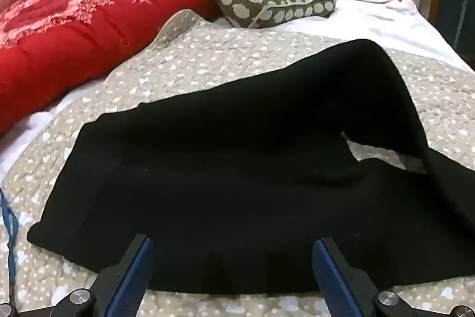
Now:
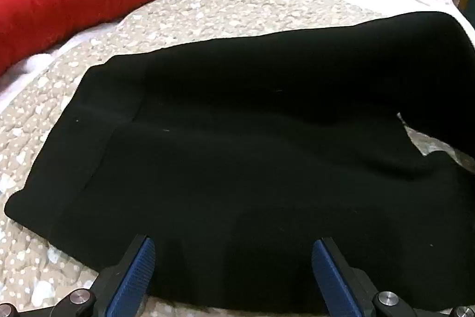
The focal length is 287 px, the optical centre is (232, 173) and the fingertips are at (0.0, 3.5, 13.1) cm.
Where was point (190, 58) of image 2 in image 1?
[162, 112]
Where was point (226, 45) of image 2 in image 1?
[190, 99]
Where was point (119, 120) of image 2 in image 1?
[110, 166]
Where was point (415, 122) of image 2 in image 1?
[359, 137]
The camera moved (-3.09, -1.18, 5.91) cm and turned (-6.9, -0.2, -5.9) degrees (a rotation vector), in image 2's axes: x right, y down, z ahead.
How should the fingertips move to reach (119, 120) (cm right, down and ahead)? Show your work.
Match in image 1: (110, 166)
Lens distortion: small
With the camera's turn undone = (110, 166) rotated by (6.9, 0.2, 5.9) degrees = (113, 119)
Disparity in x = 113 - 119 = -6 px, too small to triangulate
Depth by eye ≈ 19.9 cm
Right of the camera ≈ -8.3 cm
Down from the camera ≈ -3.9 cm
Offset = (right, down, depth) - fingertips = (-8.3, -3.9, 19.9) - (0.0, 3.5, 13.1) = (-8.3, -7.4, 6.8) cm
Would closing now pinch that exact spot? no
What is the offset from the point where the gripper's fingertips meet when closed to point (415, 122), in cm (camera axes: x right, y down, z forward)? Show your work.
Match in image 1: (359, 137)
Lens distortion: too large to triangulate
Depth by eye ≈ 22.7 cm
Right of the camera ≈ 17.3 cm
Down from the camera ≈ -4.8 cm
Offset = (right, down, depth) - fingertips = (17.3, -4.8, 22.7) - (0.0, 3.5, 13.1) = (17.3, -8.3, 9.6) cm
Would closing now pinch that exact spot? no
